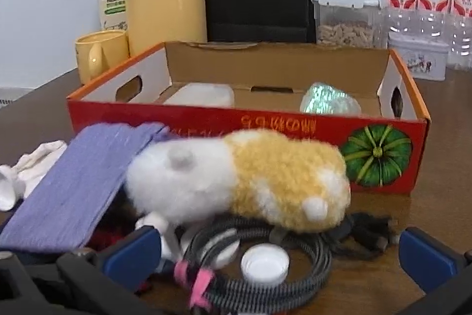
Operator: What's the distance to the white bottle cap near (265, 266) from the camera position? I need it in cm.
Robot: Looks like 21.8cm.
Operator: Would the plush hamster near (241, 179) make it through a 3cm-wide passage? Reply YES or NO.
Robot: NO
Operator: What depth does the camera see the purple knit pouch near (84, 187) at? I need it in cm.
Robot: Looks like 22.6cm.
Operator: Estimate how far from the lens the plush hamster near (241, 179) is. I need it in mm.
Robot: 215mm.
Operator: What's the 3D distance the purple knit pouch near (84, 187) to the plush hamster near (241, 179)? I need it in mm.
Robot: Straight line: 113mm.
